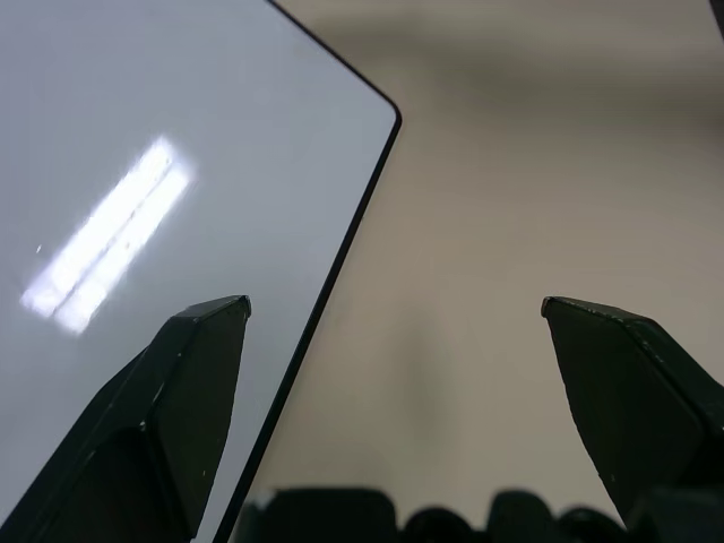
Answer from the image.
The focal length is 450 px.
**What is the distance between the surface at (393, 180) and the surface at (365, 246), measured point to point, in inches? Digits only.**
2.2

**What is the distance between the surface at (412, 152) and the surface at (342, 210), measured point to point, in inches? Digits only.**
3.3

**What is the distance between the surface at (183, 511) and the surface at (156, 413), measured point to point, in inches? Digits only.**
0.7

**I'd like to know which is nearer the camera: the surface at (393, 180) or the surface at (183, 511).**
surface at (183, 511)

